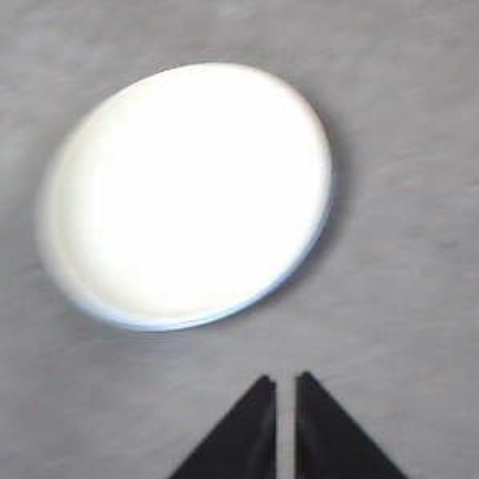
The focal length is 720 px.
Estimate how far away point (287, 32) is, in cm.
59.8
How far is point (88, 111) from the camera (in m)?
0.60
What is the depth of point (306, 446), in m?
0.10
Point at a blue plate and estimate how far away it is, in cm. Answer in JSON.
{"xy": [141, 321], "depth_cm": 47.0}
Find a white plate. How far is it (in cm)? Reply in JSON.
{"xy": [186, 193], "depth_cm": 52.7}
